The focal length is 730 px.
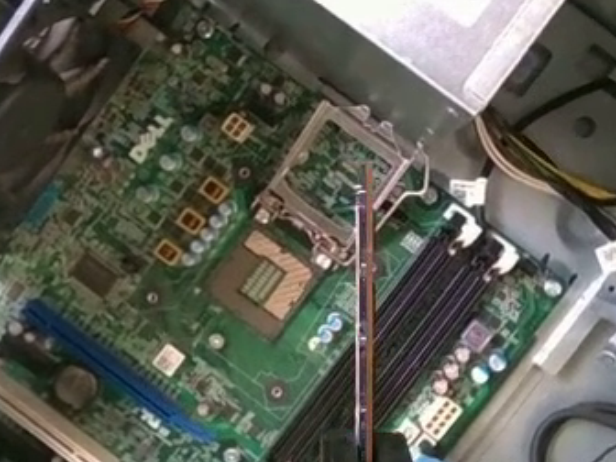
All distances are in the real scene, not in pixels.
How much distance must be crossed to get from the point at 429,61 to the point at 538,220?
6.85 inches

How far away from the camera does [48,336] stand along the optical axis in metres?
0.352

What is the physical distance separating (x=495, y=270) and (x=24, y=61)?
0.213 metres

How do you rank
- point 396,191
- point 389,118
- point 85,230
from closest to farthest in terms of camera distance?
point 389,118 < point 396,191 < point 85,230

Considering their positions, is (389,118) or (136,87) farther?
(136,87)

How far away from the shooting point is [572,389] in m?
0.354

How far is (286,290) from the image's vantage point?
34.3 cm

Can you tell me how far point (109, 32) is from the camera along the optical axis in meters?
0.262

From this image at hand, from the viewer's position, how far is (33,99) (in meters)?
0.247

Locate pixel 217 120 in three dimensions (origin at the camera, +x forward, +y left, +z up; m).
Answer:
(0.344, 0.043, 0.052)

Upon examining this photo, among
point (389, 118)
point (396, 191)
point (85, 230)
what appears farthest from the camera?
point (85, 230)

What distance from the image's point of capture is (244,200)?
1.133 feet

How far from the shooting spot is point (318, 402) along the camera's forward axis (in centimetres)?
34.2

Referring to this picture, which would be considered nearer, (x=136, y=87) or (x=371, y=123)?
(x=371, y=123)

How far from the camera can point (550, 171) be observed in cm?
33.7

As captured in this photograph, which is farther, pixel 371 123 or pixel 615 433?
pixel 615 433

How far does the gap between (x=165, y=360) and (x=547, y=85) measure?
0.226 meters

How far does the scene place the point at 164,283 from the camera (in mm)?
350

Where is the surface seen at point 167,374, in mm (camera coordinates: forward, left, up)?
(352, 68, -70)

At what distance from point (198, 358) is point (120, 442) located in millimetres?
58

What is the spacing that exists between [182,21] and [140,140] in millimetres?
60

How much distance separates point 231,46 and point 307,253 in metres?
0.104

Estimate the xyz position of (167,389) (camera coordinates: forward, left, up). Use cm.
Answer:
(35.3, 6.8, -7.7)
